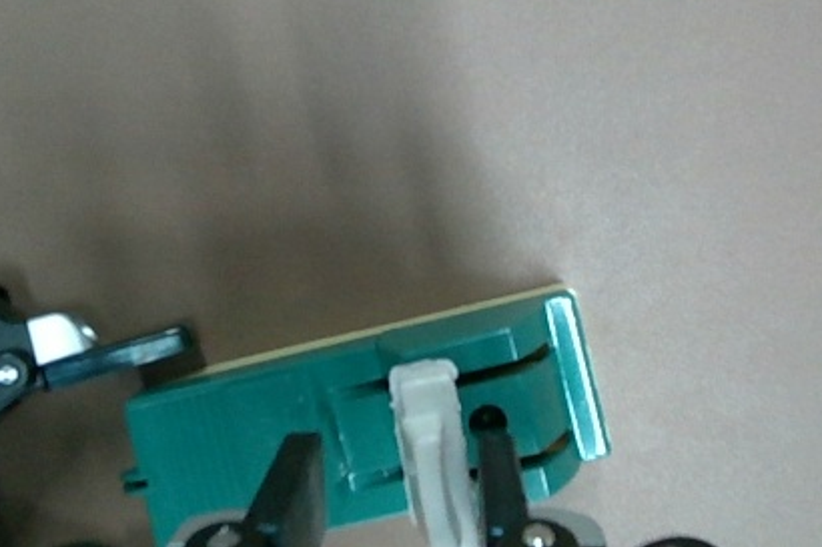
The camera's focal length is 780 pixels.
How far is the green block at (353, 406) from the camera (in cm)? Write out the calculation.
Actual size ≈ 4.6 cm
Edge pixels: (338, 338), (380, 518)
Apparent size = √((380 - 338)² + (518 - 338)²) = 185 px
Distance = focal length × actual size / apparent size = 780 × 4.6 / 185 = 19.4 cm
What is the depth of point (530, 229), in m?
0.223
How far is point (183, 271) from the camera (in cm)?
22.3
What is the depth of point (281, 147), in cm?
22.4
